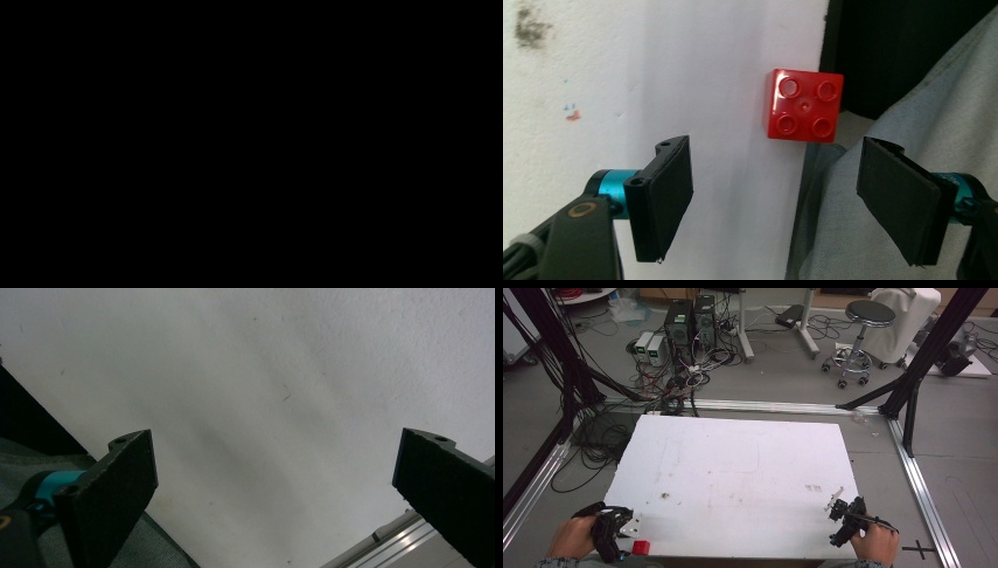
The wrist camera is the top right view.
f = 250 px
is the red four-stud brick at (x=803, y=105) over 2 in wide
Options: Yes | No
No
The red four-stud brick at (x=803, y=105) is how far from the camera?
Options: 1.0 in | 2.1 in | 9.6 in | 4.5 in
4.5 in
